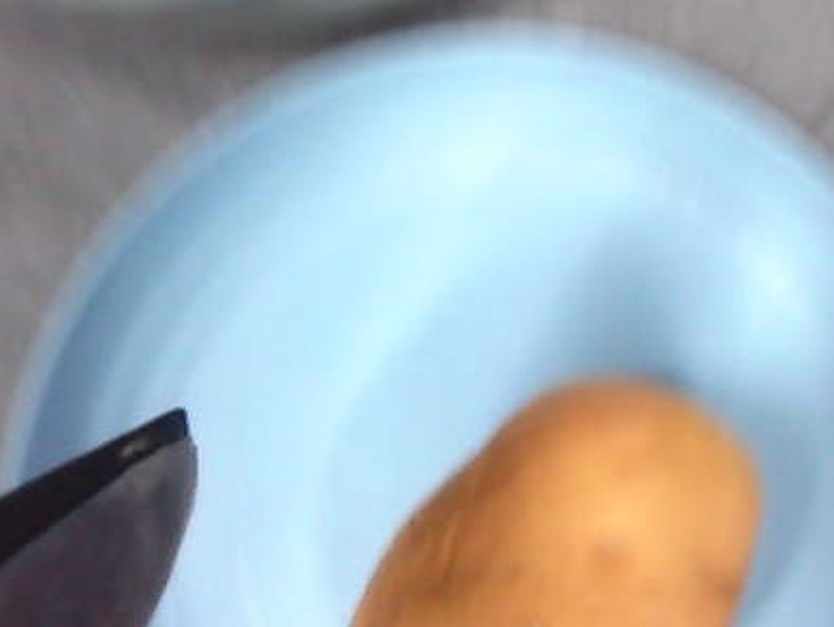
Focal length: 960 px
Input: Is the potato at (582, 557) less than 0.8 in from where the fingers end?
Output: no
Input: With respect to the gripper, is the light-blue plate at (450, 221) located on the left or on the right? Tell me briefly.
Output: left
